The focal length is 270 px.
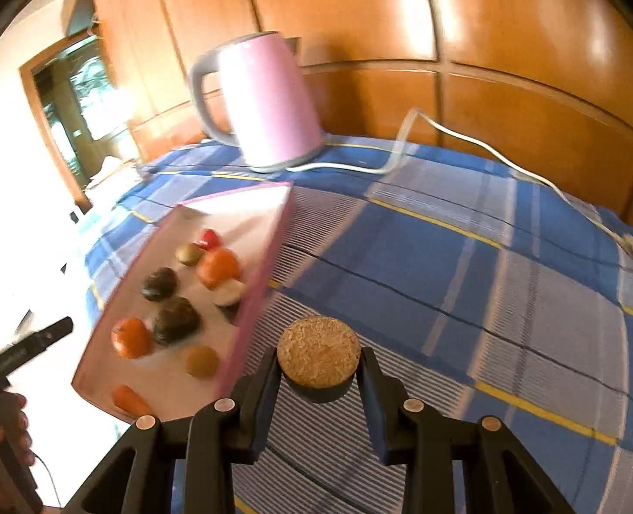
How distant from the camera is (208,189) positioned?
1.525ft

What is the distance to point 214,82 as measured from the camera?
640 mm

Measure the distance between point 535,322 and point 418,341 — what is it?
4.53 inches

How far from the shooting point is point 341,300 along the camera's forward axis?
0.222m

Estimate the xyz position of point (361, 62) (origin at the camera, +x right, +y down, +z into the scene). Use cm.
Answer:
(8.4, -37.1, 40.4)

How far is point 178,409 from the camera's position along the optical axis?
0.163 m

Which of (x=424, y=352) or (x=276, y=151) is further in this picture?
(x=276, y=151)

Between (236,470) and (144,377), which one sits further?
(144,377)

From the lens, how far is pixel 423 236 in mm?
263

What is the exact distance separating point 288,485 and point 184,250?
257 mm

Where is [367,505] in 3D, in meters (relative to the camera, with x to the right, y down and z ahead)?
(0.030, 0.142, 0.102)

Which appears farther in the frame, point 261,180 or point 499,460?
point 261,180

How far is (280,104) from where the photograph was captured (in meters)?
0.369

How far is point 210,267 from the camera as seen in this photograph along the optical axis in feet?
0.743

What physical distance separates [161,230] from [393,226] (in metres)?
0.307

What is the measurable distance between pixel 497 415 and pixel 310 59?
63.2 cm

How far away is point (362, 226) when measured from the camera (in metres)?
0.287

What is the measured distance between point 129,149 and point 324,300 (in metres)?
4.572

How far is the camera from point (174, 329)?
0.646 ft

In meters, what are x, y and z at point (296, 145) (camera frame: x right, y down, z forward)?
(-0.032, -0.184, 0.414)

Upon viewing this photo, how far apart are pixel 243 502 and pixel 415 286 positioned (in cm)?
21.6

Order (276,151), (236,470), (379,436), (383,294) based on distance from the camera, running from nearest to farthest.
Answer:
(379,436), (236,470), (383,294), (276,151)

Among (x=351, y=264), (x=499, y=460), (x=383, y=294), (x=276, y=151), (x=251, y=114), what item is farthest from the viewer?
(x=276, y=151)
